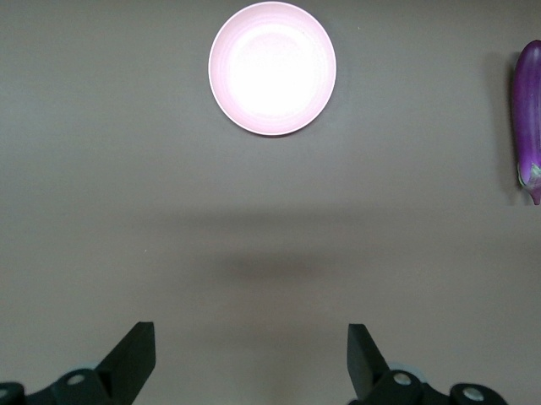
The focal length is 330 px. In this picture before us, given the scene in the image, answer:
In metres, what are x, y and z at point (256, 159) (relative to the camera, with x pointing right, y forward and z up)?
(-0.028, 0.547, 0.077)

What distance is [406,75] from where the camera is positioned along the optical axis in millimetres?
524

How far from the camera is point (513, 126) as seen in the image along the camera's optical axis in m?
0.535

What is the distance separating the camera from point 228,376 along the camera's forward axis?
606 millimetres

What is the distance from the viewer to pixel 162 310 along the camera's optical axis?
591 mm

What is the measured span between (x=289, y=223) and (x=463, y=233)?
0.985 feet

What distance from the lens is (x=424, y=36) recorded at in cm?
51.5

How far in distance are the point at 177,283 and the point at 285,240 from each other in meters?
0.208

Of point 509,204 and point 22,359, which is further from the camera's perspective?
point 22,359

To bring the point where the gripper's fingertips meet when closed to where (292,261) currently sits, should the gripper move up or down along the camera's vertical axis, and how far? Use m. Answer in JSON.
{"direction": "down", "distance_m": 0.034}

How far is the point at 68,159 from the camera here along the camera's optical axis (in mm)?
553

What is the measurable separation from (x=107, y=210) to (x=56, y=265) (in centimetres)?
14.3

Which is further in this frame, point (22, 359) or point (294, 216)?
point (22, 359)

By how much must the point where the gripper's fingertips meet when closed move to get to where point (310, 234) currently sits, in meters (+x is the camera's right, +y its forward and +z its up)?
(0.075, 0.401, 0.013)

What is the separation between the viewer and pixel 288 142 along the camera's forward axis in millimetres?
542

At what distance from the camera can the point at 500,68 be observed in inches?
20.52

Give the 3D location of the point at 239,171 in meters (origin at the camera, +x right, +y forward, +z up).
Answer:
(-0.056, 0.551, 0.058)

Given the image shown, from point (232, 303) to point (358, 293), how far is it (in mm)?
226

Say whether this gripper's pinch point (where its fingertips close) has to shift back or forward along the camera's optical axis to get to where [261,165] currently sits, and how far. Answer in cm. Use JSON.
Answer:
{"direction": "forward", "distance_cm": 38.4}

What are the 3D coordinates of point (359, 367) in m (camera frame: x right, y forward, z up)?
(0.034, 0.128, -0.064)

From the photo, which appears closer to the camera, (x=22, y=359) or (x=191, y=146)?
(x=191, y=146)

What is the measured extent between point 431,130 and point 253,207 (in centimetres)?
32.2

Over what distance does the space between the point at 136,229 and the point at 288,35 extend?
408mm

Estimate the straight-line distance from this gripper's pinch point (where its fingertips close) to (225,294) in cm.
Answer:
43.6

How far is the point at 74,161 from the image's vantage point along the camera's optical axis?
0.554 metres
